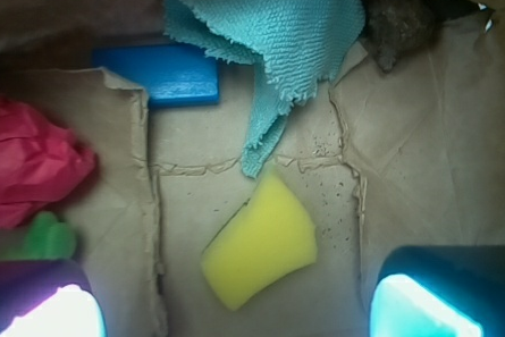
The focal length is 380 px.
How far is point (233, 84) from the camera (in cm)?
20.0
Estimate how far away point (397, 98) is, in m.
0.192
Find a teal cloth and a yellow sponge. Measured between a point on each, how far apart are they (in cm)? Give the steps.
Teal cloth: pixel (276, 33), depth ~ 14.5 cm
Yellow sponge: pixel (259, 242), depth ~ 16.3 cm
Gap across the image ~ 8.6 cm
Depth gap = 16.3 - 14.5 = 1.8 cm
Straight-line distance = sqrt(gap across the image**2 + depth gap**2) = sqrt(8.6**2 + 1.8**2) = 8.8 cm
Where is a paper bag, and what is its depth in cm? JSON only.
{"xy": [469, 159], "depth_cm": 18.3}
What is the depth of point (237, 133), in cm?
19.6
